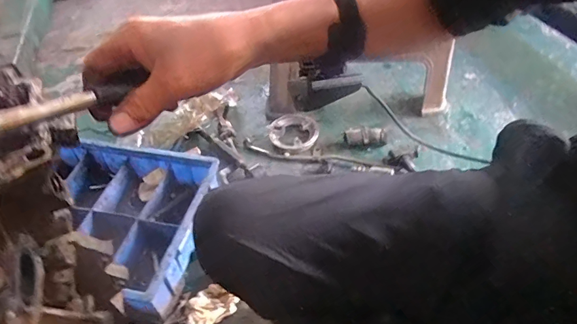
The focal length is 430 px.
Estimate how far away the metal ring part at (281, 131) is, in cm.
104.4
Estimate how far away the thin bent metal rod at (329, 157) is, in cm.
98.2
